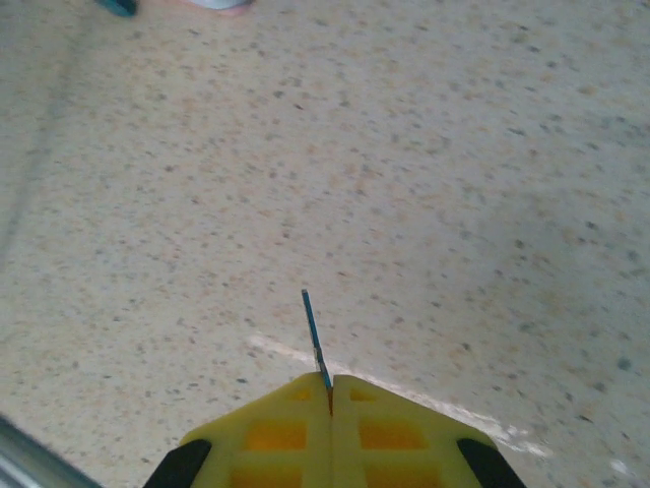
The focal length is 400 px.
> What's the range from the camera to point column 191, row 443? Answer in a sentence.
The camera is 2.5 in from point column 191, row 443.
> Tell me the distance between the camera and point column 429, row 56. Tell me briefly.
About 5.7 in from the camera.
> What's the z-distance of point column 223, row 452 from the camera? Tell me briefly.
Close to 2.4 in.
